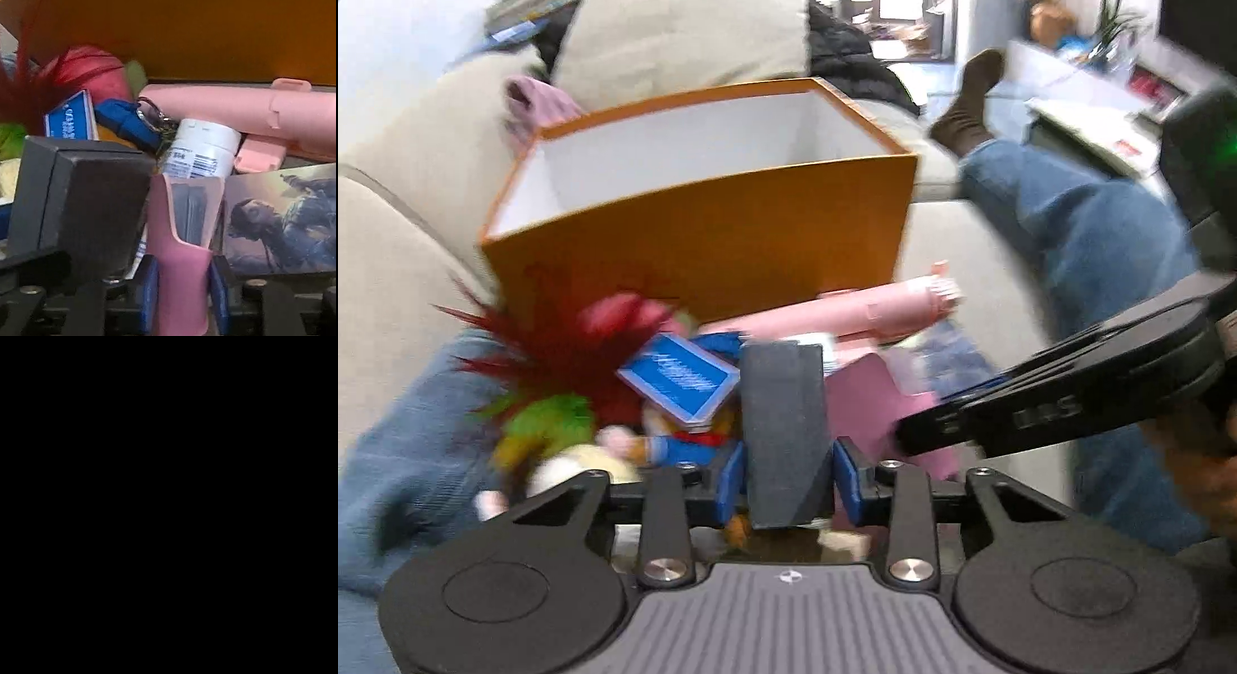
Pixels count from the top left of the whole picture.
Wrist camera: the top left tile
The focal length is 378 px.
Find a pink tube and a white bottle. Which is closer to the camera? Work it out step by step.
Pink tube: pixel (270, 118), depth ≈ 19.1 cm
White bottle: pixel (203, 149), depth ≈ 21.2 cm
Comparison: 19.1 < 21.2
Answer: pink tube
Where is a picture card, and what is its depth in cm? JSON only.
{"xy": [307, 221], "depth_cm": 17.1}
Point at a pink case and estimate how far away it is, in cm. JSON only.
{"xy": [183, 278], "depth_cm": 12.3}
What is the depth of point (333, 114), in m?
0.17
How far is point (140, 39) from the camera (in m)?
0.24
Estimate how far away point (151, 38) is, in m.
0.24
